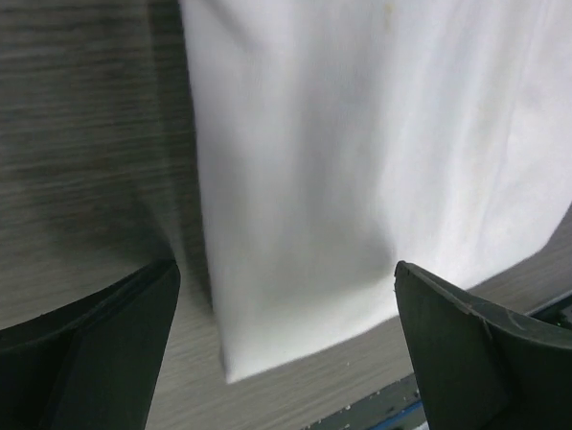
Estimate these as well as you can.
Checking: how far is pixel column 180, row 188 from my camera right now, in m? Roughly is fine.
~0.14 m
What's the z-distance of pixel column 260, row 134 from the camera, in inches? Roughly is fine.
~5 in
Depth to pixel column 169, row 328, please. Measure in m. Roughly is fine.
~0.14 m
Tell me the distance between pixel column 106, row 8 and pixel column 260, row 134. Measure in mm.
~53 mm
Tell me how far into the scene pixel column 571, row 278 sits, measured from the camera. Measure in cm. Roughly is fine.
~41 cm
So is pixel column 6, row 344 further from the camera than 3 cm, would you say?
yes
